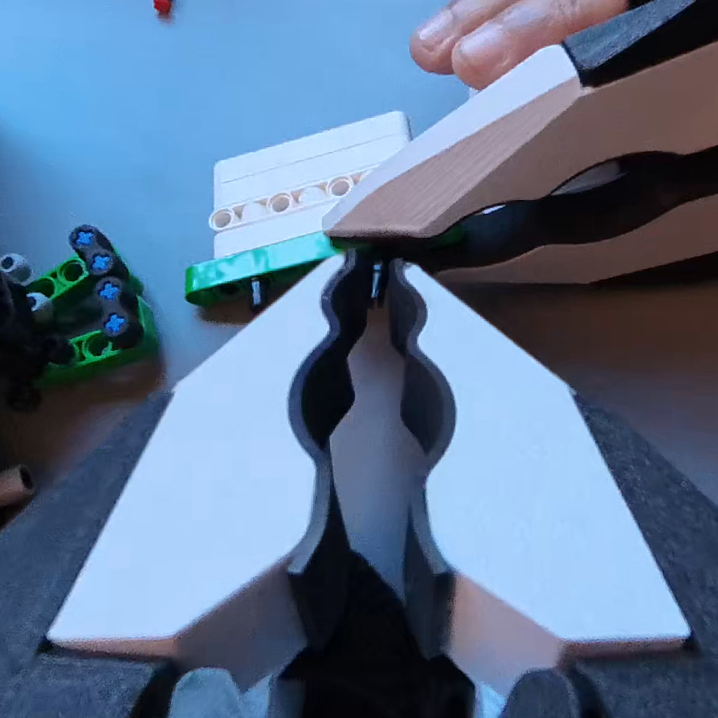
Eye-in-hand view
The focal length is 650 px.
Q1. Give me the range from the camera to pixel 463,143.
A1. around 0.129 meters

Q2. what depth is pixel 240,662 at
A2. around 0.070 meters

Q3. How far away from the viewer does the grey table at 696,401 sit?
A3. around 0.165 meters

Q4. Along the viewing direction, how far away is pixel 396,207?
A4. around 0.141 meters

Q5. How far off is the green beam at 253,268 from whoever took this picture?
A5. around 0.158 meters

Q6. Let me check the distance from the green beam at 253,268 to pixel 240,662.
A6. around 0.105 meters

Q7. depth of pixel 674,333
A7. around 0.171 meters

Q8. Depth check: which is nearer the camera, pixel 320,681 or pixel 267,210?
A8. pixel 320,681

